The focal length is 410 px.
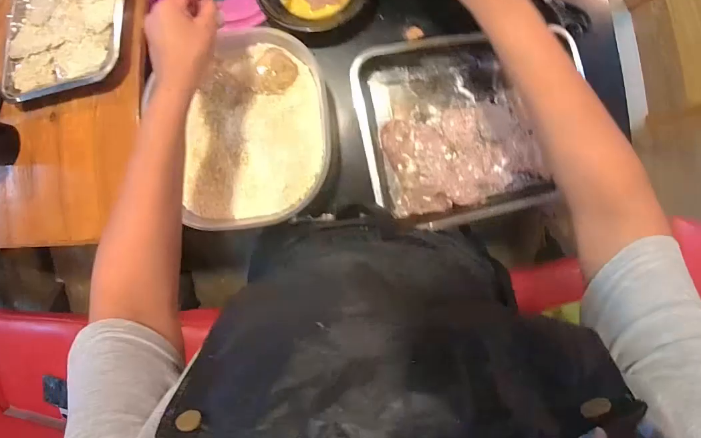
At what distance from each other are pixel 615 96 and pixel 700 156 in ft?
4.155

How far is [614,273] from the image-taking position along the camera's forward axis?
0.252 m

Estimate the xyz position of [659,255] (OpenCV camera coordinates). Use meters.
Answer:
(0.219, 0.034, 0.233)

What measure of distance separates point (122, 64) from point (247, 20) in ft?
0.631

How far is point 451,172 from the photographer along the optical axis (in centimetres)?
55.8

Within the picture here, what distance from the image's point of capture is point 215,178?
20.25 inches

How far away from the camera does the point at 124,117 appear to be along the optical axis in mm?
489

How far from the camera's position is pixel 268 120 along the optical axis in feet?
1.658

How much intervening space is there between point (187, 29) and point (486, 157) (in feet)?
1.415

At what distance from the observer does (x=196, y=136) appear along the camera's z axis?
50.4 centimetres

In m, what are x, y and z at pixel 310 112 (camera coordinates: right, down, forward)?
(-0.052, -0.131, 0.499)

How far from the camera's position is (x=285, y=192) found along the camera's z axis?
50.6cm

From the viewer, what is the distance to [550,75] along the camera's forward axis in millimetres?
299

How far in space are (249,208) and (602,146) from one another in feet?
1.329

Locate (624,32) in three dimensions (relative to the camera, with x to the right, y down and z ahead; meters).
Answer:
(0.707, -0.479, 0.809)

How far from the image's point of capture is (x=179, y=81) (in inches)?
12.40
